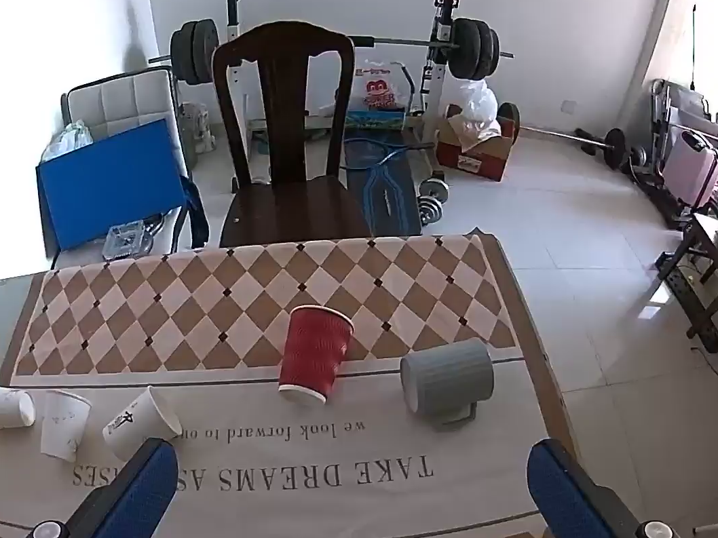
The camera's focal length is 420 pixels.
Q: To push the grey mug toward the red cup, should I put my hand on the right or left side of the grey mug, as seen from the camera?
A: right
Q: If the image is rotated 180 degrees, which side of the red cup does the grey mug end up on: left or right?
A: left
